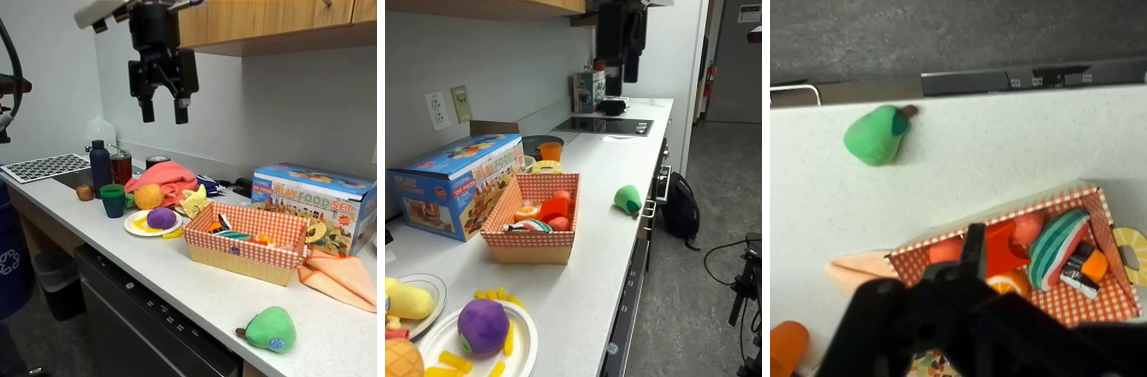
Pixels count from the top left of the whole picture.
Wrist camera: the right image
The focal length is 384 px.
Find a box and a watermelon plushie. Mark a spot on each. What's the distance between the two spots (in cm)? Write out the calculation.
Box: pixel (1119, 251), depth ≈ 43.9 cm
Watermelon plushie: pixel (1055, 251), depth ≈ 48.5 cm
Gap in the image plane ≈ 6.8 cm
Depth gap = 48.5 - 43.9 = 4.6 cm
Distance = √(gap in the image plane² + depth gap²) = √(6.8² + 4.6²) = 8.2 cm
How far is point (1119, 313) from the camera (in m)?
0.472
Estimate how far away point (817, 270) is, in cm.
59.3
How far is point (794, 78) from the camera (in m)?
1.413
